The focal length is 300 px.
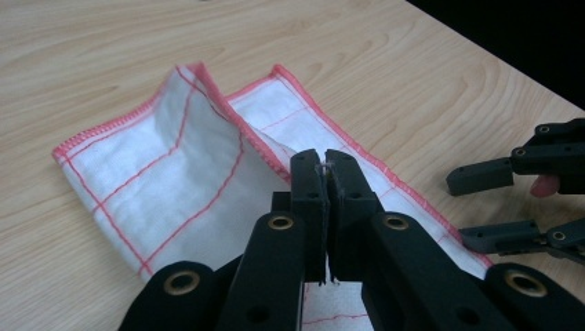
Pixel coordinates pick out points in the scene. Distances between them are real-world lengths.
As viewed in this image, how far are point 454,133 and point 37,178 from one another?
12.22 inches

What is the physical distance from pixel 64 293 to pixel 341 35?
32.1 centimetres

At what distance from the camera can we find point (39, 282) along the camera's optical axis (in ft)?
0.47

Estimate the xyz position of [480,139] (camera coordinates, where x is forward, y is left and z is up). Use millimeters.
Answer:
(269, -172, 23)

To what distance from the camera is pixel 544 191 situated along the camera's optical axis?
20.1 cm

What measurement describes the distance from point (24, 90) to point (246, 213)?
7.11 inches

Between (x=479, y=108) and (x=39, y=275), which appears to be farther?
(x=479, y=108)

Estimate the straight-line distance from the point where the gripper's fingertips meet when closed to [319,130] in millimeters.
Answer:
121

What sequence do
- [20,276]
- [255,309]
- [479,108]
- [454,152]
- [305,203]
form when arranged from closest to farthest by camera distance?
[255,309]
[305,203]
[20,276]
[454,152]
[479,108]

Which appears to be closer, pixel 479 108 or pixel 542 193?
pixel 542 193

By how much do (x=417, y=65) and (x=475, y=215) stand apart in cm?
17.9

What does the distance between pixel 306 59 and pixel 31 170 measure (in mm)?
228

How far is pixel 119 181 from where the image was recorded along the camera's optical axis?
0.17 m

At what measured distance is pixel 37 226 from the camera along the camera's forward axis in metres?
0.16

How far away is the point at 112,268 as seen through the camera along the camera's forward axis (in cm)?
15.1

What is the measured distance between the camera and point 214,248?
16.3 centimetres

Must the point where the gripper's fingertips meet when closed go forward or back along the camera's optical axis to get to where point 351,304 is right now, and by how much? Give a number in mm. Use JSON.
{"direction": "forward", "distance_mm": 49}

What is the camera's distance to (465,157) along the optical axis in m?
0.25

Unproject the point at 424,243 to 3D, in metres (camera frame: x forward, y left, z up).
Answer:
(0.064, -0.029, -0.017)

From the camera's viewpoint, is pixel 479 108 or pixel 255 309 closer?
pixel 255 309

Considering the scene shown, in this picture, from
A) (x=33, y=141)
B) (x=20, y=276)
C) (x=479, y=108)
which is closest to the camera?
(x=20, y=276)

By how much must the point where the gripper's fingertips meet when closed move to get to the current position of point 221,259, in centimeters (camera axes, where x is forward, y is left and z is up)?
(4.8, 4.8, -4.4)

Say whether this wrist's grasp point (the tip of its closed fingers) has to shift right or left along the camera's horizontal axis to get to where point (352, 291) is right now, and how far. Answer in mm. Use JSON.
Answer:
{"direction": "right", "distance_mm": 23}

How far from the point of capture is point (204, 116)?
19.6cm

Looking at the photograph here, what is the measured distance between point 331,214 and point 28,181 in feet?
0.59

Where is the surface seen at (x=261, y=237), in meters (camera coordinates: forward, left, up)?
(0.067, 0.007, -0.016)

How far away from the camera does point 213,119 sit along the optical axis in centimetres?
19.3
